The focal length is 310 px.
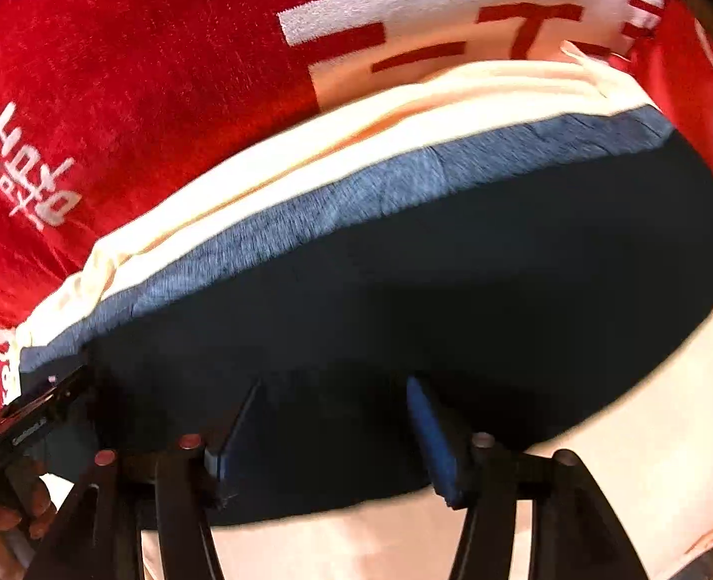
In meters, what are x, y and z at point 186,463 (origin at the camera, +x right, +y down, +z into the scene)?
(-0.044, 0.045, 0.063)

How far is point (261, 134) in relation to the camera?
0.20m

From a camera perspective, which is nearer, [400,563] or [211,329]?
[400,563]

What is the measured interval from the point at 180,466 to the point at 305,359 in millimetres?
82

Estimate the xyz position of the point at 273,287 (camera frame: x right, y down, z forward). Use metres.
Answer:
(-0.042, -0.001, 0.153)

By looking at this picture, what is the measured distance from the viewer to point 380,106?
0.570 feet

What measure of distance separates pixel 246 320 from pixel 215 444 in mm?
87

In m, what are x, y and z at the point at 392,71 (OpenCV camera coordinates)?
(0.027, -0.149, 0.172)

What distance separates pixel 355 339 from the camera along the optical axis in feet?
0.44

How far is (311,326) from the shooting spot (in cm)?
14.3

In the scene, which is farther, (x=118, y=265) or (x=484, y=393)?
(x=118, y=265)

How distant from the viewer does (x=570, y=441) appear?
9.8cm

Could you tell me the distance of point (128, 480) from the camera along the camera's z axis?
55 millimetres

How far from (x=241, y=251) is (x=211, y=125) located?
0.10 metres

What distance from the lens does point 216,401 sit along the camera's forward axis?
145 millimetres

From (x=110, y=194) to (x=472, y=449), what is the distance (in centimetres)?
28.7

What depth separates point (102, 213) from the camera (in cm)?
19.7

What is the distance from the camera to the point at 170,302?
173 mm

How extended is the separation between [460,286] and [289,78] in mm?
161

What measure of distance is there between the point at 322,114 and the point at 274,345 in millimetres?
158

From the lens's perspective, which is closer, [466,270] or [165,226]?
[466,270]

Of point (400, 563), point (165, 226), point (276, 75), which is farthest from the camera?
point (165, 226)

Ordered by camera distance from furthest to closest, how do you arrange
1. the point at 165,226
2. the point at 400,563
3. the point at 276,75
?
the point at 165,226, the point at 276,75, the point at 400,563
